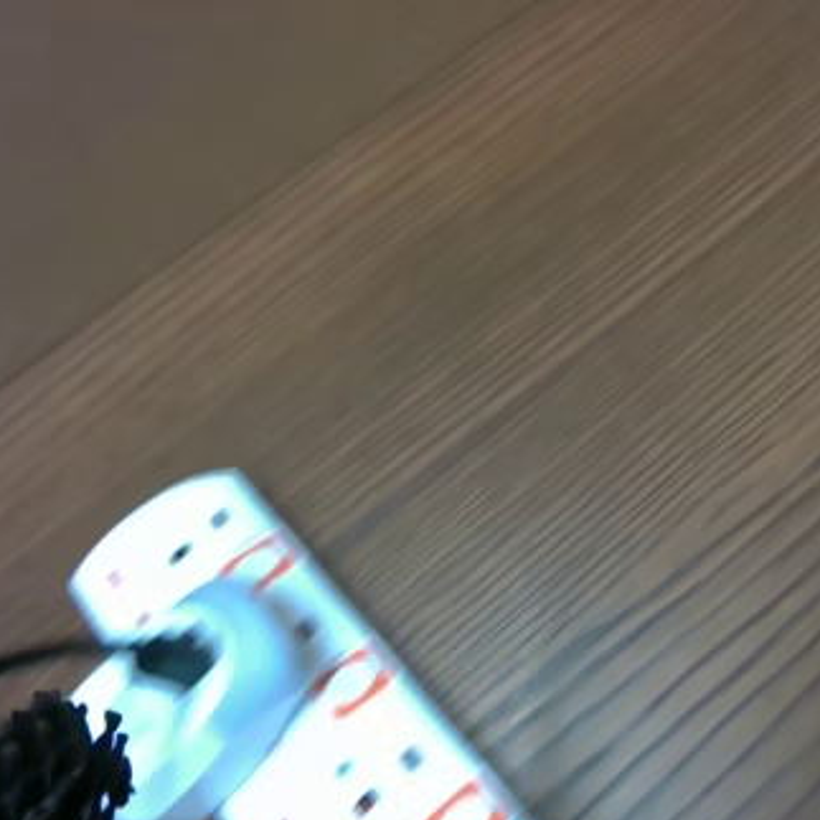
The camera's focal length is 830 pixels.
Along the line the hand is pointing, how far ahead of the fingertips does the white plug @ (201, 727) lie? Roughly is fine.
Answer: 4 inches
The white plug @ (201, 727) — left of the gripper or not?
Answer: yes
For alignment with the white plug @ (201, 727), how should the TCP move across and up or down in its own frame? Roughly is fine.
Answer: left 4 inches; down 4 inches
